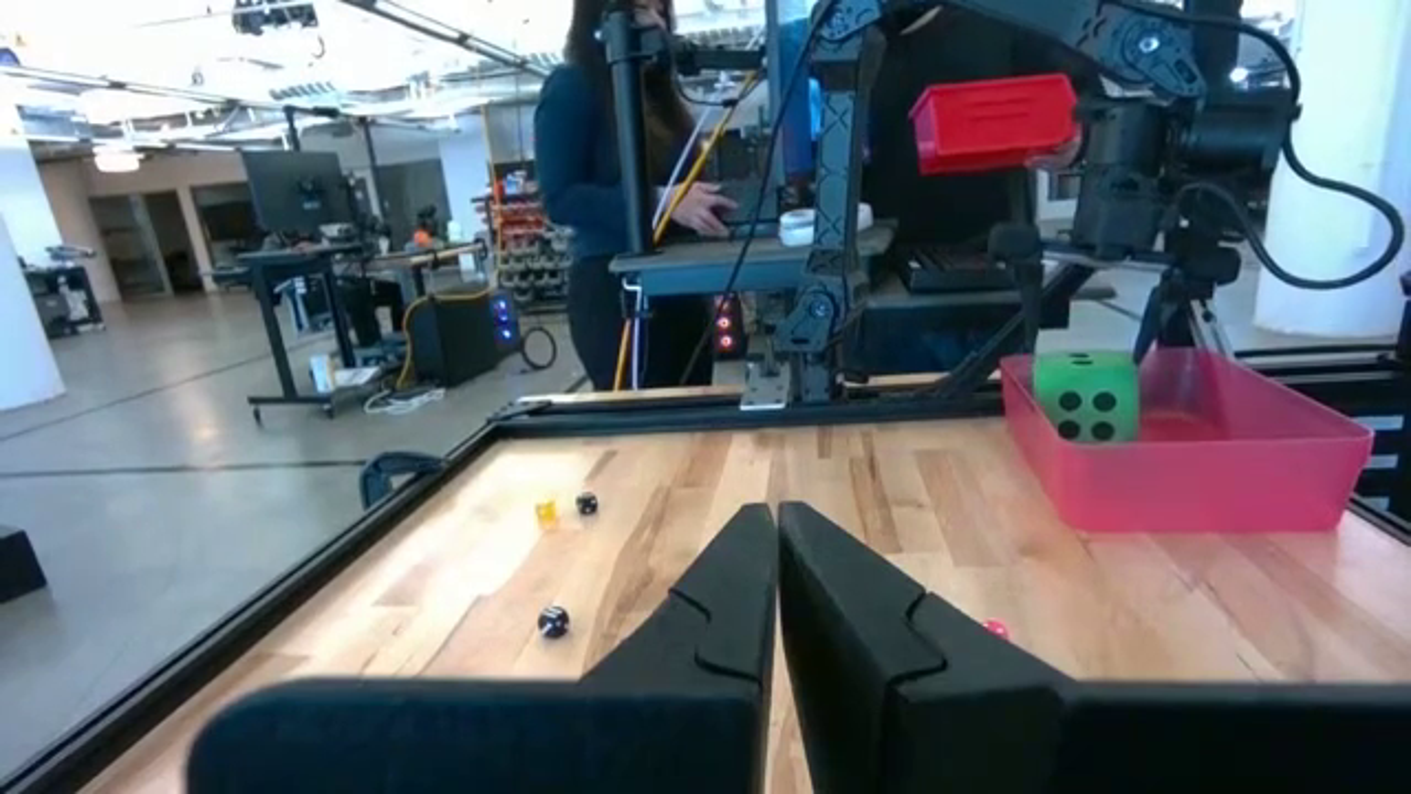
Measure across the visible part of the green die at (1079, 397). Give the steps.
Physical span ≈ 7.8 cm
Opposite edges: (1037, 397), (1138, 397)
Span in the image = 1138 − 1037 = 101 px
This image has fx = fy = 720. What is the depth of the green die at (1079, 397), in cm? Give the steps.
Depth = focal length × physical span ÷ span in the image = 720 × 7.8 ÷ 101 = 55.6 cm
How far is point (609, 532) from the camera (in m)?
0.565
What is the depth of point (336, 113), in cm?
515.0
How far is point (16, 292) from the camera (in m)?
4.561
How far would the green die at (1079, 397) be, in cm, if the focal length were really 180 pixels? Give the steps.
Depth = focal length × physical span ÷ span in the image = 180 × 7.8 ÷ 101 = 13.9 cm
